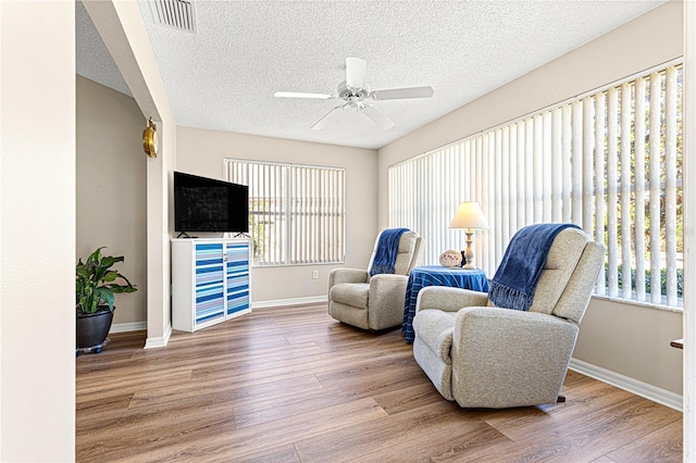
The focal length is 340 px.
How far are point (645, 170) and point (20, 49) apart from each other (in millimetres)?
2978

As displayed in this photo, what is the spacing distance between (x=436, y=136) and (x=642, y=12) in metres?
2.14

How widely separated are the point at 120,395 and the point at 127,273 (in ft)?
5.79

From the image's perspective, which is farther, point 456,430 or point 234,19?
point 234,19

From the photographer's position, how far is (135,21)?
196cm

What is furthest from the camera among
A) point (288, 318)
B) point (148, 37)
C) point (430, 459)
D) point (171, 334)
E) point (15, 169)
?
point (288, 318)

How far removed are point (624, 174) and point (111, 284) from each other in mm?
4461

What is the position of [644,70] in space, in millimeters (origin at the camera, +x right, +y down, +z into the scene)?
(1885, -1027, 2139)

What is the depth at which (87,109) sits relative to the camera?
3434mm

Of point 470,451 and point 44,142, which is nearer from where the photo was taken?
point 44,142

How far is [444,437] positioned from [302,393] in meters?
0.90

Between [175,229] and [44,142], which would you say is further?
[175,229]

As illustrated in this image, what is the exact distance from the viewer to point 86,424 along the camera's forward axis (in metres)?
1.81

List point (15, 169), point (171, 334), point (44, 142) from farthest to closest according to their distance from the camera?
point (171, 334), point (44, 142), point (15, 169)

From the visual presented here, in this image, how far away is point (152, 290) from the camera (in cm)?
305

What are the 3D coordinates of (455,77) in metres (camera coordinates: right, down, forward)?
(0.95, -1.36, 2.97)

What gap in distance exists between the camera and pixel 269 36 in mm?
2348

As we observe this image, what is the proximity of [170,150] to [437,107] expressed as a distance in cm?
297

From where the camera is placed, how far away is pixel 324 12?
2.10m

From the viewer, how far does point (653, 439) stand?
5.48ft

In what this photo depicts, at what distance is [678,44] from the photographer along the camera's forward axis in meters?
1.97

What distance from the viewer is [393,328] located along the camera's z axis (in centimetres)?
362

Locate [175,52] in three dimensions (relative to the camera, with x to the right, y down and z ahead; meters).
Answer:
(-1.31, -1.36, 2.56)
